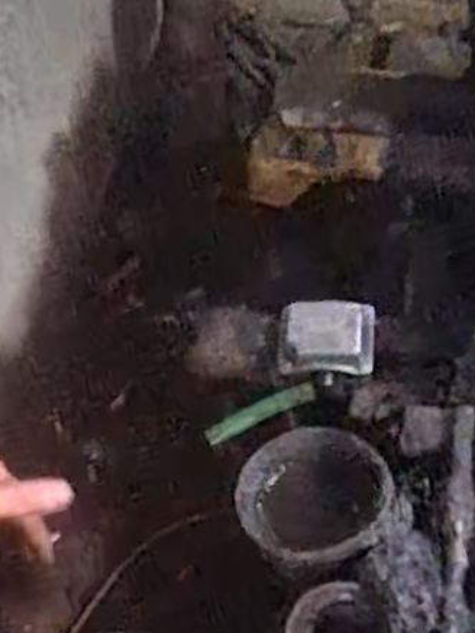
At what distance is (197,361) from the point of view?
1483 millimetres

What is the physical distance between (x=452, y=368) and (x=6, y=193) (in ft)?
2.635

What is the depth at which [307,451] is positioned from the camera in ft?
2.535

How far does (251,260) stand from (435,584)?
3.584ft

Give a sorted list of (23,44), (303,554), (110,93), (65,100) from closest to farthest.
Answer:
(303,554) → (23,44) → (65,100) → (110,93)

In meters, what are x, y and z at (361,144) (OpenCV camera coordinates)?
(0.218, -0.299, 1.647)

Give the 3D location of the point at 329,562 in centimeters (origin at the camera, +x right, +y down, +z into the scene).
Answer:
(7.3, 19.5, 71.8)

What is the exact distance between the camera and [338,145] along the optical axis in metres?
1.649

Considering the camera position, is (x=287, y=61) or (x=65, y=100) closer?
(x=65, y=100)

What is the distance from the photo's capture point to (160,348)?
1487 millimetres

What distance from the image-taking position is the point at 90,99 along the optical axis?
161.6cm

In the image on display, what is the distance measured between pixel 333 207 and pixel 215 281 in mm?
256

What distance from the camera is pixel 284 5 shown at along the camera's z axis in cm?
197.0

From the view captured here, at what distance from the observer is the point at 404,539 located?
702mm

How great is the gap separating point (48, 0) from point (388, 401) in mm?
888

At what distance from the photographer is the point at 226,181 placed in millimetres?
1699

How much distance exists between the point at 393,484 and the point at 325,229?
1.001m

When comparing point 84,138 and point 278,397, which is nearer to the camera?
point 278,397

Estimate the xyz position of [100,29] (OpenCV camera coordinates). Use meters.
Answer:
(-0.226, -0.474, 1.608)

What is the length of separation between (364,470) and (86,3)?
1073mm

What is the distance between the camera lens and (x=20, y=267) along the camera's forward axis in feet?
4.827

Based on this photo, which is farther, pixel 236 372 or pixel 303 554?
pixel 236 372

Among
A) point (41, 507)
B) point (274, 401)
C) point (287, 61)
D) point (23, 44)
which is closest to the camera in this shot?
point (41, 507)
